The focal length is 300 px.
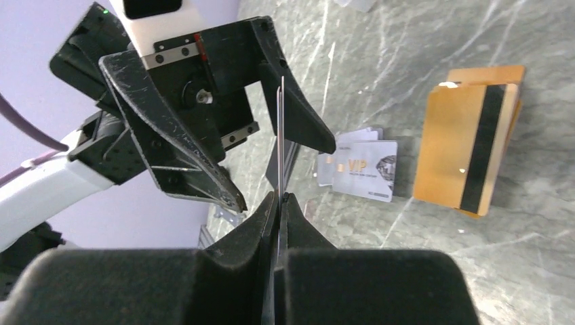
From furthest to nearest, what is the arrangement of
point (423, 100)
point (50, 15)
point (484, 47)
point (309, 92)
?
1. point (50, 15)
2. point (309, 92)
3. point (423, 100)
4. point (484, 47)

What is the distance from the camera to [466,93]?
0.674 ft

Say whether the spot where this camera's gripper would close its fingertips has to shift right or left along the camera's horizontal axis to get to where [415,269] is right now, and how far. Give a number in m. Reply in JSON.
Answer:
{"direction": "right", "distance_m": 0.019}

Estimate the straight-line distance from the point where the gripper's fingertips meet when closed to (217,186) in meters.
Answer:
0.051

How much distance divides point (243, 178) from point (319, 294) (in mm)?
608

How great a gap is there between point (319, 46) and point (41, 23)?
0.659 metres

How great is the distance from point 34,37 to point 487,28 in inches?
33.79

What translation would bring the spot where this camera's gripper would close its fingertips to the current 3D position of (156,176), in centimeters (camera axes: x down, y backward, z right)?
(-0.8, -6.1, -9.1)

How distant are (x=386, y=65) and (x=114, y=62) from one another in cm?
24.2

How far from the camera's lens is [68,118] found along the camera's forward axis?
2.294 ft

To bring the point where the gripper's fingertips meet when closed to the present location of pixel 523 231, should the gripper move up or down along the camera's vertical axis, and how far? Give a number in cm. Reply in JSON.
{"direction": "down", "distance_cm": 2.5}

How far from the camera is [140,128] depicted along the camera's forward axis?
0.642 ft

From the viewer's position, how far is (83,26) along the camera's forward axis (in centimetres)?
22.5

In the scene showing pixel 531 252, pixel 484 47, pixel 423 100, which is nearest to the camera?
pixel 531 252

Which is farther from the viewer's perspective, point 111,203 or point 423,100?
point 111,203

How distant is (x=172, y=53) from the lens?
8.07 inches

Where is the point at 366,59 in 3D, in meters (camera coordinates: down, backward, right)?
(-0.113, -0.326, 0.082)

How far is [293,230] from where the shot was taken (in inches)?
3.64

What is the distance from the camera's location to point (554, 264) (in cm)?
16.7

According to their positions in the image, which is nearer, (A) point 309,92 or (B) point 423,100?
(B) point 423,100

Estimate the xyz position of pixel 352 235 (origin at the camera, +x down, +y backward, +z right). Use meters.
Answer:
(0.080, -0.315, 0.064)

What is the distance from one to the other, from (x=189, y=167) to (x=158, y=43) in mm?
88

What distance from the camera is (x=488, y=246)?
0.648 feet

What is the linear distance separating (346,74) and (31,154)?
74.7cm

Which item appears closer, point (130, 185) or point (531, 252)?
point (531, 252)

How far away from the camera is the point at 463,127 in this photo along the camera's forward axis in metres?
0.205

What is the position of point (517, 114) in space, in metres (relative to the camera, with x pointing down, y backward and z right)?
(-0.031, -0.190, 0.146)
